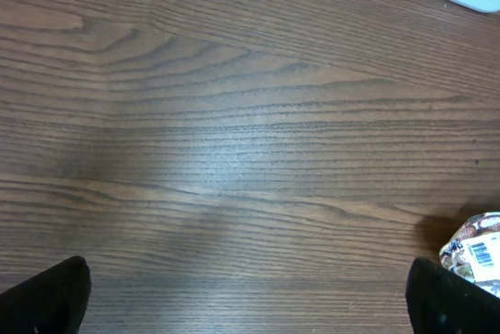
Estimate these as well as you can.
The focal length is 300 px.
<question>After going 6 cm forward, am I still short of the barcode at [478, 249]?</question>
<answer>Yes</answer>
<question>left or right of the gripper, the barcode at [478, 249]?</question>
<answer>right</answer>
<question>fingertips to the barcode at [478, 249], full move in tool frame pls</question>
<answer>20.4 cm to the right, 10.6 cm down and 13.2 cm forward</answer>
